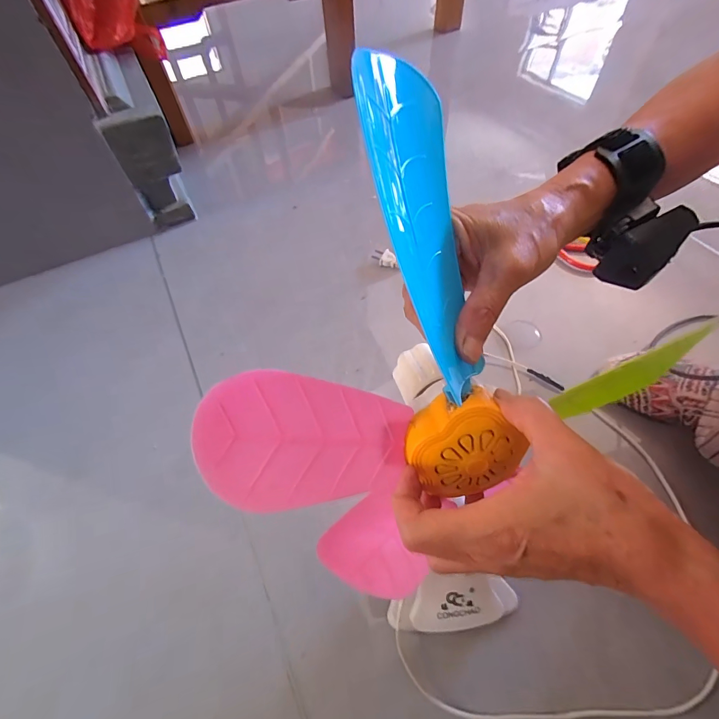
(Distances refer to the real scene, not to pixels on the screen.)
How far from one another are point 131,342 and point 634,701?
676 millimetres

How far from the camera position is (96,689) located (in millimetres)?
313

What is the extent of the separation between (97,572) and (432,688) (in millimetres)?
325

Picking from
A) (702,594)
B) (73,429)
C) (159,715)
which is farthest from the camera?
(73,429)

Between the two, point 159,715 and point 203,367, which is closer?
point 159,715

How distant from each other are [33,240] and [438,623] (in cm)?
78.6

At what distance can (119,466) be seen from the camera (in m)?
0.431

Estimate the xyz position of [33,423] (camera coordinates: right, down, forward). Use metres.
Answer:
(-0.414, 0.082, 0.471)

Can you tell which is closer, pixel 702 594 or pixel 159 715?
pixel 702 594

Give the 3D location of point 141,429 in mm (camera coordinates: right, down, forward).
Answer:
(-273, 88, 465)

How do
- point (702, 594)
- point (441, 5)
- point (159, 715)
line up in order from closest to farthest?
point (702, 594), point (159, 715), point (441, 5)

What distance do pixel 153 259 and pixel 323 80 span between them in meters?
1.579

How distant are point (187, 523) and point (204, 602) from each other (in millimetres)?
76

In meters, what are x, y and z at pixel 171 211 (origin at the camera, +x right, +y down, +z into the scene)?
(-0.322, -0.254, 0.635)

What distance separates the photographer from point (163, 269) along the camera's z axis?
1.969ft

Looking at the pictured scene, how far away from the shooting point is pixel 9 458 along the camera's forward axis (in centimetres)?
43.2

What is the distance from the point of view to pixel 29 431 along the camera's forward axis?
463 mm

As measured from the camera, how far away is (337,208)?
659 millimetres

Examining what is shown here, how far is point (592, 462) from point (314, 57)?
2.000 meters

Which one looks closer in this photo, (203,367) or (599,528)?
(599,528)

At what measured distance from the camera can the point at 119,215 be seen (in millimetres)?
630

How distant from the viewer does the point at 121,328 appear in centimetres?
55.7

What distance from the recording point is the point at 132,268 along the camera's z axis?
0.602 meters
